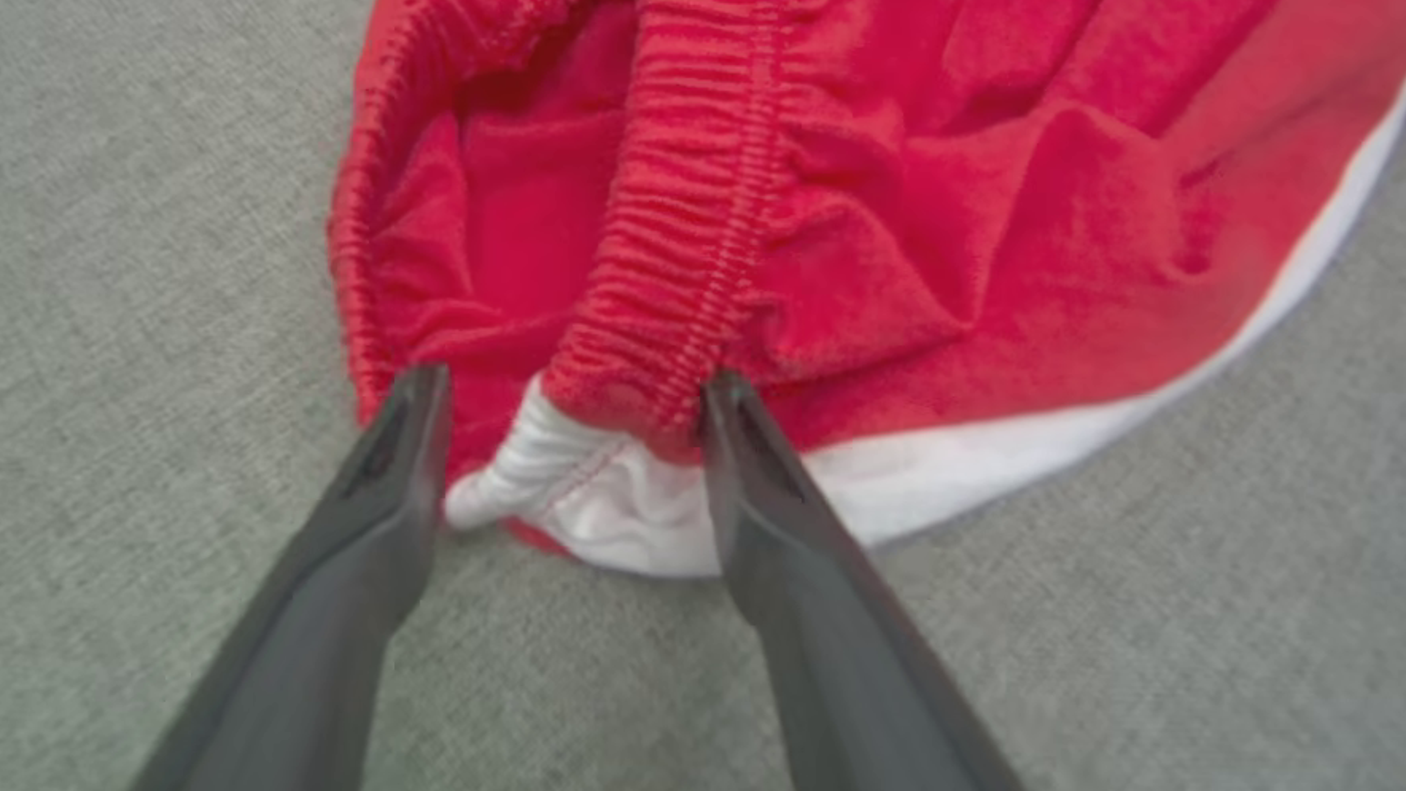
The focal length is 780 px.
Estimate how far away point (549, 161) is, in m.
0.13
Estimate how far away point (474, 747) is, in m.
0.10
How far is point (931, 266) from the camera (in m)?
0.10
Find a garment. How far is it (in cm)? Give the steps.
Location: (891, 81)
Edge pixels: (339, 179), (1371, 179)
Size in the image = 1371 − 339 = 1032 px
Physical size ≈ 15.7 cm
Depth = focal length × physical size / size in the image = 780 × 15.7 / 1032 = 11.9 cm
